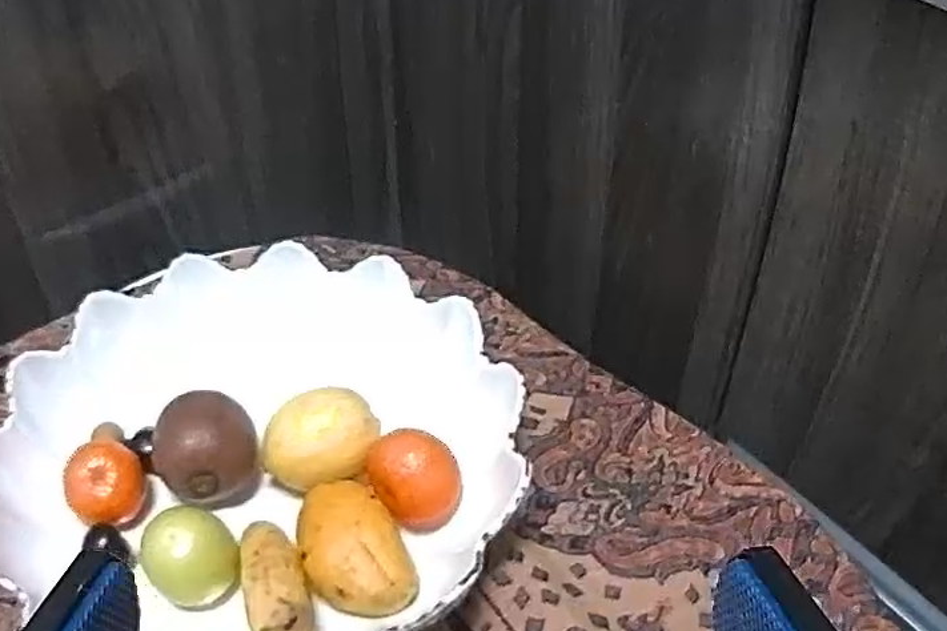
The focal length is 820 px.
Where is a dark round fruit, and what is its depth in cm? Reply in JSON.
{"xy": [201, 437], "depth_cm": 40.4}
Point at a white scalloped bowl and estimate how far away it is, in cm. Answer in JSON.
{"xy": [276, 329], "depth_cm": 49.5}
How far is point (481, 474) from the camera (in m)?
0.400
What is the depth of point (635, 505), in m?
0.418
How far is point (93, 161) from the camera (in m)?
0.585
